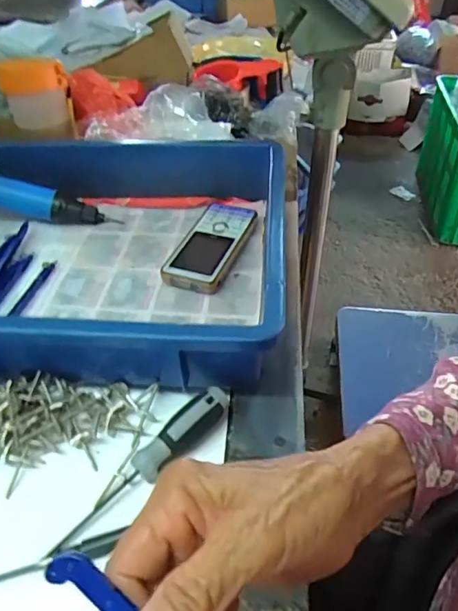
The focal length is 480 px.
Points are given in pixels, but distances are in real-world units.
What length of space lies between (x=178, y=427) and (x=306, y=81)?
0.951 meters

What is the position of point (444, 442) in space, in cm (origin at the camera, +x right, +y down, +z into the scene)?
(10.8, 6.8, 24.1)

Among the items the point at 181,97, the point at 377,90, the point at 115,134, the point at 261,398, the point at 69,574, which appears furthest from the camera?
the point at 377,90

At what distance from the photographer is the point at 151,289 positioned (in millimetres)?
455

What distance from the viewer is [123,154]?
21.53 inches

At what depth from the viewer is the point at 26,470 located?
1.075ft

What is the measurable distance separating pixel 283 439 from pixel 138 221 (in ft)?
1.024

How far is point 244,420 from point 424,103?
2.432m

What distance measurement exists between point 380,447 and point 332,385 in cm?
94.9

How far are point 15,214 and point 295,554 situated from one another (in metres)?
0.479

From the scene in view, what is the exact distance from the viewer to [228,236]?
0.485 m

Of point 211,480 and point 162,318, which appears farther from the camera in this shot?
point 162,318

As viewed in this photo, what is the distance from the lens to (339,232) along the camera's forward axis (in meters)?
1.840

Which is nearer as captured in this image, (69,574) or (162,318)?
(69,574)

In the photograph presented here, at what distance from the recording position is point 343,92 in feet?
2.301

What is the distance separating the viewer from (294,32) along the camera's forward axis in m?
0.601

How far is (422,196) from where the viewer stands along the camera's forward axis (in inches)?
78.85

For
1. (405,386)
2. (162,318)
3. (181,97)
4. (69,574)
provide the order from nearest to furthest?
(69,574), (162,318), (181,97), (405,386)

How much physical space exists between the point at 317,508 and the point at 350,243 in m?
1.660

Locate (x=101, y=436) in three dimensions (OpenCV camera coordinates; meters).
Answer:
(-0.090, 0.093, 0.344)

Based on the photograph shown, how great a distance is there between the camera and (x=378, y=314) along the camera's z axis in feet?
4.128

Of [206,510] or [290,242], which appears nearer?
[206,510]

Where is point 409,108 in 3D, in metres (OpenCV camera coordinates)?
(0.912, -0.993, 2.433)
